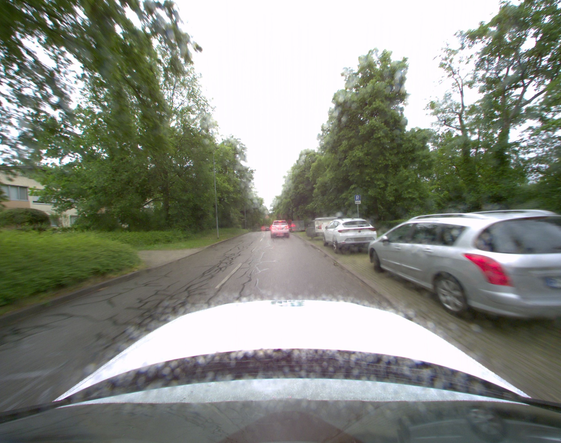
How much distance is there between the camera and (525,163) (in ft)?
55.2

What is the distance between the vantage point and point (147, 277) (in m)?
7.07

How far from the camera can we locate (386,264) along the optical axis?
5267mm

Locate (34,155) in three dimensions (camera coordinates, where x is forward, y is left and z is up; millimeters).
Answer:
(7103, 8075, 2155)

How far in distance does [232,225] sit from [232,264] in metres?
33.8

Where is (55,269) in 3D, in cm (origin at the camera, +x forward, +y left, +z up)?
(543, 564, -118)

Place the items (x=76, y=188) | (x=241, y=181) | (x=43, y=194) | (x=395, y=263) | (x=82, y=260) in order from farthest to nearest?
1. (x=241, y=181)
2. (x=43, y=194)
3. (x=76, y=188)
4. (x=82, y=260)
5. (x=395, y=263)

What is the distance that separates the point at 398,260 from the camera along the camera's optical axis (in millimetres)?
4625

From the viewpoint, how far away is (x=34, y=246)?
7.16m

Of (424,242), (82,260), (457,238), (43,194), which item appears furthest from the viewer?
(43,194)

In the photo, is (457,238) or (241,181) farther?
(241,181)

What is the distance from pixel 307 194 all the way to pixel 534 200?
29100 millimetres

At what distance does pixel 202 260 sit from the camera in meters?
9.67

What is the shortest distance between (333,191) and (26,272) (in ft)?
57.1

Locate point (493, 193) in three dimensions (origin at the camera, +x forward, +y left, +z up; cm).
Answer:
(1673, -1722, 221)

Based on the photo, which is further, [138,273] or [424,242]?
[138,273]

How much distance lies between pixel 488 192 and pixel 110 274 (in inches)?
975

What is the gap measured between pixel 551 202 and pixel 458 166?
26.3 feet

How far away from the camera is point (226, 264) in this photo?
7929 millimetres

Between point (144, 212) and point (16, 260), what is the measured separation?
37.8 feet

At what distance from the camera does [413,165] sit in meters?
16.0

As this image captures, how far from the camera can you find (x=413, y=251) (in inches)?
161

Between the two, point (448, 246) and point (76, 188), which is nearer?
point (448, 246)
